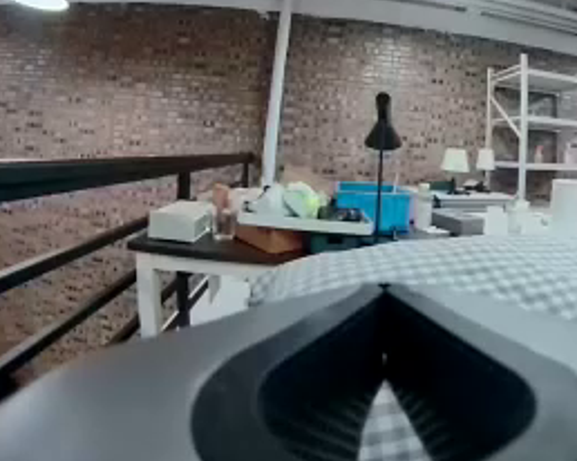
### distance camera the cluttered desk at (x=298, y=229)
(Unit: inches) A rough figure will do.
approx. 38 in

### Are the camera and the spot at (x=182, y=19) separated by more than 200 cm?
yes

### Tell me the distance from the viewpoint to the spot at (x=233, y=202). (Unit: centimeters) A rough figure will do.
approx. 128 cm

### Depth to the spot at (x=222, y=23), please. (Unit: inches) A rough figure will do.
approx. 116 in

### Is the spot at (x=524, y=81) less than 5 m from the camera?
yes

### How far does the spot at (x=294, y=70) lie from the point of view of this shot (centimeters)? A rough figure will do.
approx. 298 cm

